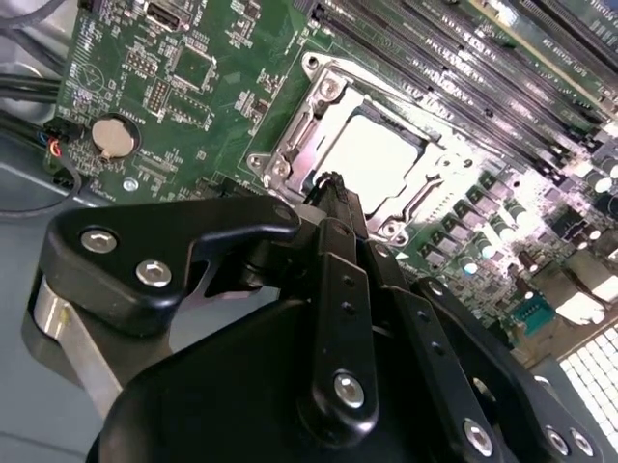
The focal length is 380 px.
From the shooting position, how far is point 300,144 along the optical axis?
0.187 metres

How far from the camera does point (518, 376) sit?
3.72 inches

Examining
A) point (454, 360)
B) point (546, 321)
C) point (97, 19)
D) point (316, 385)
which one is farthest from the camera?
point (546, 321)

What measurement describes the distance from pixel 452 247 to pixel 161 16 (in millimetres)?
185

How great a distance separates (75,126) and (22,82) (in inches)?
1.38

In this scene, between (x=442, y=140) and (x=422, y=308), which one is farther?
(x=442, y=140)

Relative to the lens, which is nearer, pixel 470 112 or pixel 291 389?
pixel 291 389

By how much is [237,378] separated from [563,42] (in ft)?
0.620

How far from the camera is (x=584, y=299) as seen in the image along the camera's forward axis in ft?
0.693

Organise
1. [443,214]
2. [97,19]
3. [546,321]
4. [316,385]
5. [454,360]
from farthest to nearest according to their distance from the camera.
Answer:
[546,321], [443,214], [97,19], [454,360], [316,385]

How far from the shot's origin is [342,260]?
0.103 m

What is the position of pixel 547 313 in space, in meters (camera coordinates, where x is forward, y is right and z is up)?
(0.244, 0.154, -0.054)

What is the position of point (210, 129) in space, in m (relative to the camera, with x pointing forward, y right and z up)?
(0.190, -0.049, 0.049)

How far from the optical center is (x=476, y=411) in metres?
0.072

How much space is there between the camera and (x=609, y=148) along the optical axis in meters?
0.176

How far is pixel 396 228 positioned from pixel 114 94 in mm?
159

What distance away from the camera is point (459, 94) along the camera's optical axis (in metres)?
0.178

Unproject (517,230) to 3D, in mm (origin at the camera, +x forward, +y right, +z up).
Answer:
(222, 122, -1)

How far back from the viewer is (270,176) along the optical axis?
19.8cm

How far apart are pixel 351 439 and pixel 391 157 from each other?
15.0 cm

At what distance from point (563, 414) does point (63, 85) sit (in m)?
0.227

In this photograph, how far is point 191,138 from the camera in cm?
19.3

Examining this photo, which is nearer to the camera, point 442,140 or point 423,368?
point 423,368
